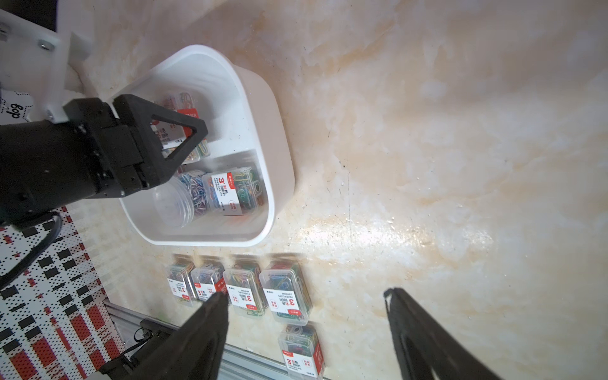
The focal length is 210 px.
Euclidean distance, fingertips → the labelled case at (x=233, y=191)?
=> approximately 178 mm
